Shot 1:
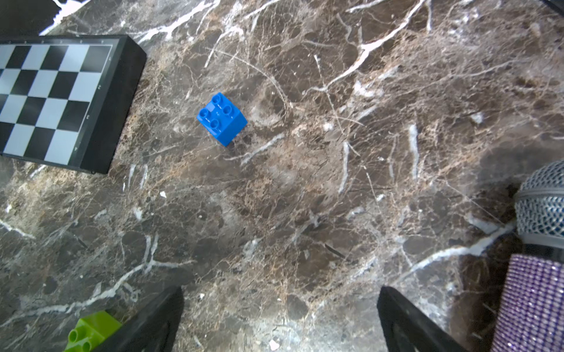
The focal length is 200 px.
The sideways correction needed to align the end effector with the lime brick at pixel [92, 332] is 15.2 cm to the left.
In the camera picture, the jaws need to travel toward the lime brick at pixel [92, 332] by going down.
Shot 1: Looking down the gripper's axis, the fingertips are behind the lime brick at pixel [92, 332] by 2.8 cm.
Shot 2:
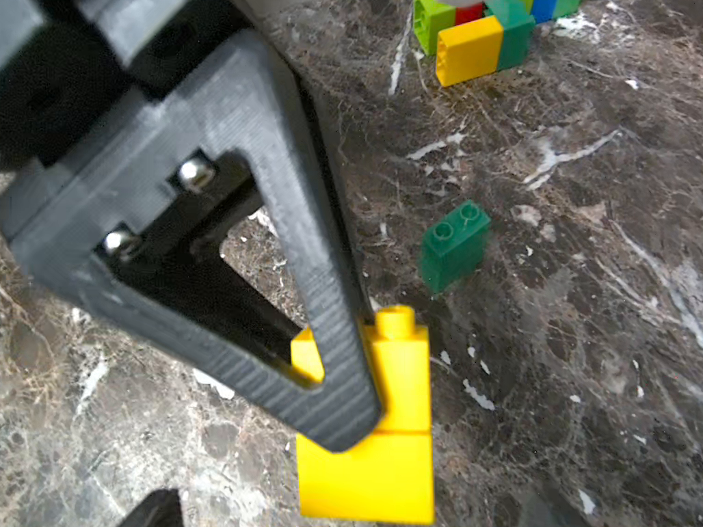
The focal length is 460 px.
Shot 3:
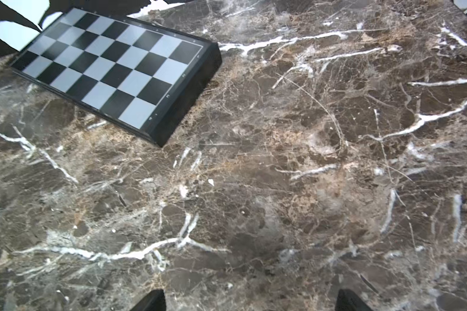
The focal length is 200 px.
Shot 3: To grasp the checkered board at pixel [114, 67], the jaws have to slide left.
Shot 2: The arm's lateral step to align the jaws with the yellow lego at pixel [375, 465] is 0.7 cm to the right.
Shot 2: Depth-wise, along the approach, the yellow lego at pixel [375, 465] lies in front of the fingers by 1.2 cm.
